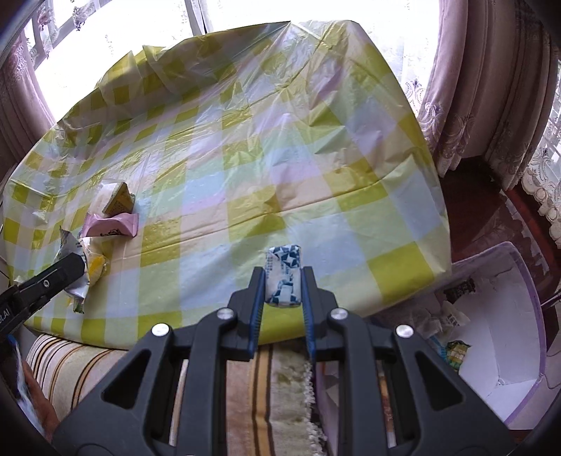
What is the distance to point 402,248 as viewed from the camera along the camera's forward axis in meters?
0.176

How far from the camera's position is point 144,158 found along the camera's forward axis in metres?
0.329

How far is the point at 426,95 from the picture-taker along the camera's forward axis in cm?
69.2

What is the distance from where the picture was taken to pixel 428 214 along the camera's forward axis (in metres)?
0.173

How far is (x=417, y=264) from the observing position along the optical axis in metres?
0.164

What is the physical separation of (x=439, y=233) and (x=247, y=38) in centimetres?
58.9

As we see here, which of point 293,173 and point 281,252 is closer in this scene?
point 281,252

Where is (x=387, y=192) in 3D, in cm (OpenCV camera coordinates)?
(11.0, -2.8, 20.7)

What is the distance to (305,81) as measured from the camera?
299 millimetres

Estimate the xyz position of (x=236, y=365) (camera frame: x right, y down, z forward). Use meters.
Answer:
(-0.035, 0.111, 0.133)

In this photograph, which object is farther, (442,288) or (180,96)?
(180,96)

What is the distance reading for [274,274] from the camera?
11.2cm

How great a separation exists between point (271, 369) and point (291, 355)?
2.5 cm

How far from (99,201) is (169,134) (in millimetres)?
204

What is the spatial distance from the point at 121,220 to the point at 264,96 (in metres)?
0.308

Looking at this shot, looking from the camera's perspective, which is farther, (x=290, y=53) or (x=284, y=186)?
(x=290, y=53)

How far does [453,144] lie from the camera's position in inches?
28.88

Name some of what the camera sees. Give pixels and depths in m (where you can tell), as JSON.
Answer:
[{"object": "yellow checked plastic cloth", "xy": [245, 168], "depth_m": 0.261}, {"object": "pink packet", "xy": [112, 226], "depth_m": 0.209}, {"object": "clear plastic bin", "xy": [491, 336]}]
